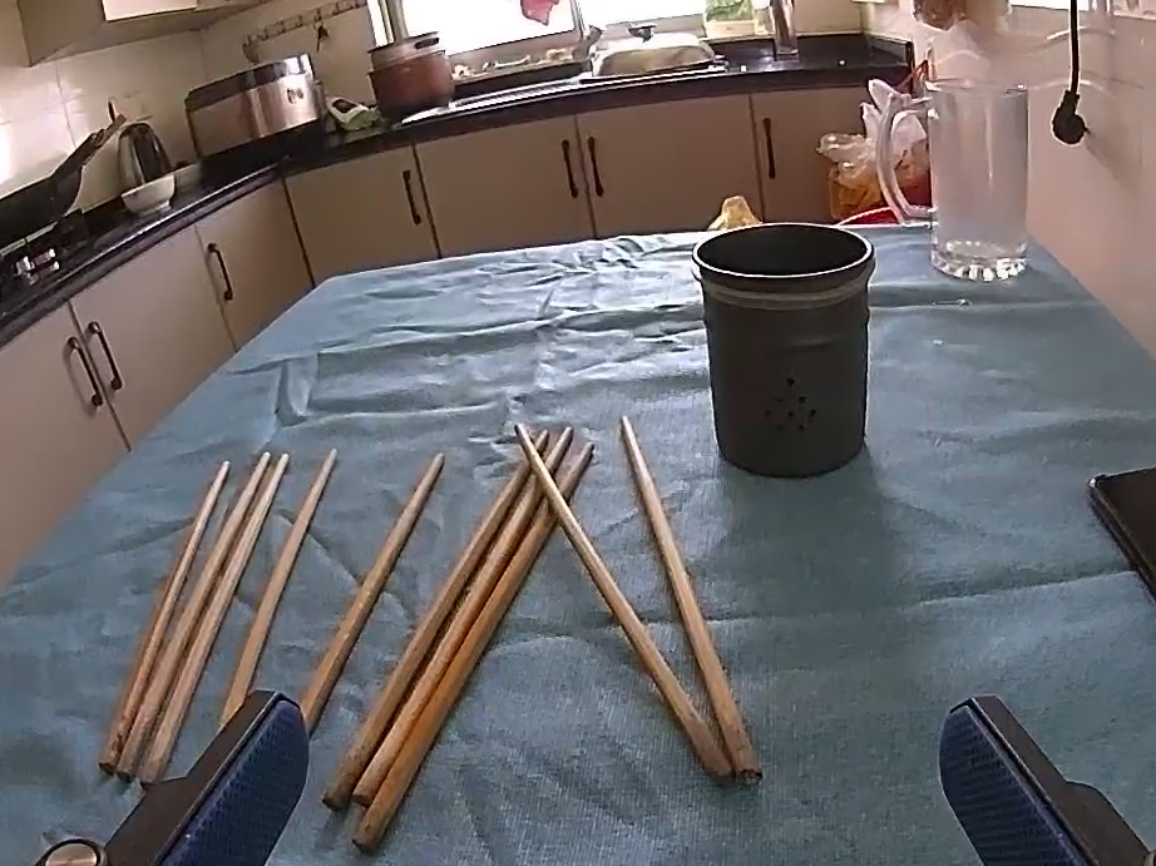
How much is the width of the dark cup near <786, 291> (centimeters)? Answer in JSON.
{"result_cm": 7}

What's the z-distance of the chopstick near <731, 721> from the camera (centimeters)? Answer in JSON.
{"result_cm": 23}

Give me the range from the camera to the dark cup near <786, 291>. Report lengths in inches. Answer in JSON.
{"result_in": 12}

